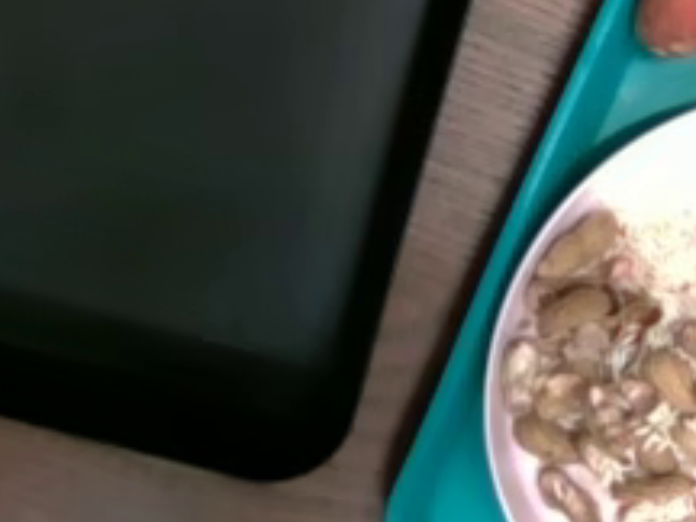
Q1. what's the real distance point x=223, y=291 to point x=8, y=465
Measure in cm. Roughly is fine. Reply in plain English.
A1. Taking depth into account, point x=223, y=291 and point x=8, y=465 are 9 cm apart.

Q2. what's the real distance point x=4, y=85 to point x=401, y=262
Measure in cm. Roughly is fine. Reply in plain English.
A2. Taking depth into account, point x=4, y=85 and point x=401, y=262 are 13 cm apart.

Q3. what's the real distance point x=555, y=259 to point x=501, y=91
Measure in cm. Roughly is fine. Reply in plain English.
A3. Taking depth into account, point x=555, y=259 and point x=501, y=91 are 5 cm apart.

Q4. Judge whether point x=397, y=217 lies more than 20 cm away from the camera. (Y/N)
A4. Y.

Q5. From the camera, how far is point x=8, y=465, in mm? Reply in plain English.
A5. Looking through the camera, point x=8, y=465 is about 337 mm away.

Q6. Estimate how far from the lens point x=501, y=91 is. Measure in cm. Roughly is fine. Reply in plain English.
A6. Relative to the camera, point x=501, y=91 sits at a depth of 32 cm.

